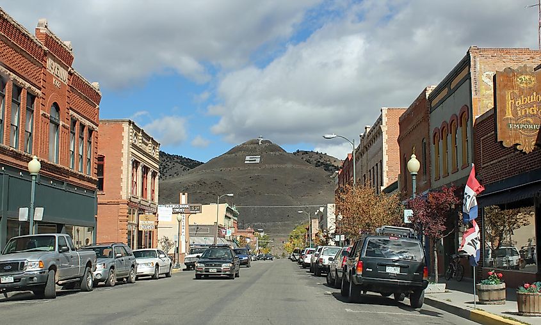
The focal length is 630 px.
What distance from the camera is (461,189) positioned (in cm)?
2245

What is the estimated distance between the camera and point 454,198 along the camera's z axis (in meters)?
21.6

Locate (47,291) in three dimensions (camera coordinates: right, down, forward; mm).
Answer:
(-6525, 3778, 18438)

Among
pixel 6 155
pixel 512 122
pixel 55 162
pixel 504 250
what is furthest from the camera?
pixel 55 162

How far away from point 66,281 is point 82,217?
59.1 ft

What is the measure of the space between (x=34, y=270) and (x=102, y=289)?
5.36 m

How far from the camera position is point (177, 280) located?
30.0m

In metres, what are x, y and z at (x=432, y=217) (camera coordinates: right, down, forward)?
(5.66, 1.94, 22.00)

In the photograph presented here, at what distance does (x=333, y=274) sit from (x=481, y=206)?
21.1ft

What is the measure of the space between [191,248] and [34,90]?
2516 centimetres

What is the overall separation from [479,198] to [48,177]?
832 inches

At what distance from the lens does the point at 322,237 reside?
70.1 m

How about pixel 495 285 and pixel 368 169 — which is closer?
pixel 495 285

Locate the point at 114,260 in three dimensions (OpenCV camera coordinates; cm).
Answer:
(-629, 397, 2544)

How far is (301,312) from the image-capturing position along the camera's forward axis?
15.2 m

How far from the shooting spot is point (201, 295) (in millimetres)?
19906

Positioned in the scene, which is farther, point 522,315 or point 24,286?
point 24,286

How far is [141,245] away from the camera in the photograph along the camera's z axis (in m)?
53.1

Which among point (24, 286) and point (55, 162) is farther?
point (55, 162)

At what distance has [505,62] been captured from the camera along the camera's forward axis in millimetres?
25203

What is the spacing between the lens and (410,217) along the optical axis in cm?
2253

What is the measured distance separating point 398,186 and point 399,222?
8.43m

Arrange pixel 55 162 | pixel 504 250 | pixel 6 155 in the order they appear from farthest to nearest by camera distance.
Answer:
1. pixel 55 162
2. pixel 6 155
3. pixel 504 250
